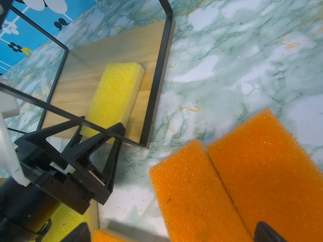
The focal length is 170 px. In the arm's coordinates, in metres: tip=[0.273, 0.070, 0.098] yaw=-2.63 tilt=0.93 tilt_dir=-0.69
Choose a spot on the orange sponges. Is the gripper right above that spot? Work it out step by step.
Orange sponges: at (199, 210)
Going straight down, the gripper lands at: (203, 221)
Error right in the image: about -0.003 m
Error up in the image: about 0.009 m
Image right, in the arm's axes = (cos(yaw), sin(yaw)) = (cos(-2.63), sin(-2.63)) = (-0.872, -0.490)
Image up, in the arm's axes = (-sin(yaw), cos(yaw)) = (0.490, -0.872)
Move = error right * image right + error up * image up = -0.003 * (-0.872, -0.490) + 0.009 * (0.490, -0.872) = (0.007, -0.006) m
Target = tip + move = (0.273, 0.070) + (0.007, -0.006) = (0.280, 0.064) m
Distance to move = sqrt(0.007^2 + (-0.006)^2) = 0.009 m
Lined up (within 0.02 m)? 0.009 < 0.02, so yes
